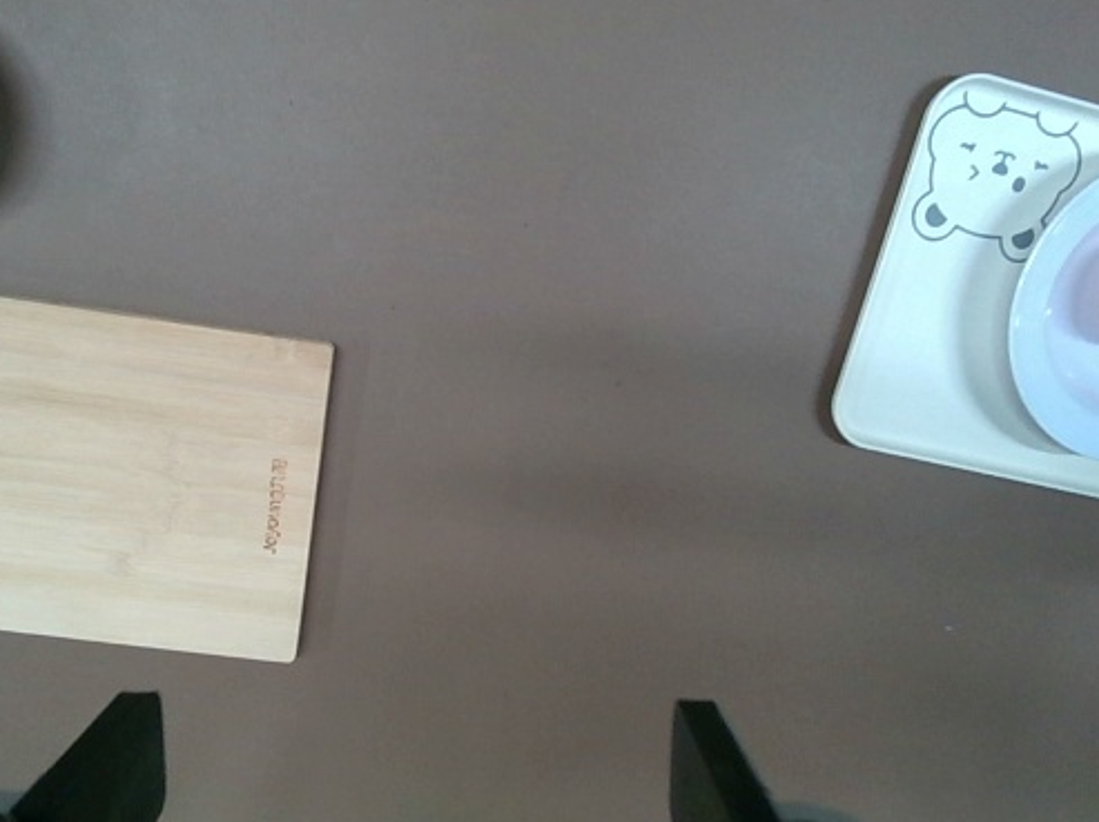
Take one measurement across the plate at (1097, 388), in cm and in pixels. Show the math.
Actual span ≈ 20.6 cm
Edges: (1093, 181), (1093, 457)
Apparent span = 457 - 181 = 276 px
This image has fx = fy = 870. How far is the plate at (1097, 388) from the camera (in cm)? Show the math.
Distance from the camera = focal length * actual span / apparent span = 870 * 20.6 / 276 = 64.9 cm
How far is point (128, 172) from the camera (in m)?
0.56
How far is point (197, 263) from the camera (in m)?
0.57
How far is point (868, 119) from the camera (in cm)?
58.6
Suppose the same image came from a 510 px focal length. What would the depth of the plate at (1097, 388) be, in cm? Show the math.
Distance from the camera = focal length * actual span / apparent span = 510 * 20.6 / 276 = 38.1 cm
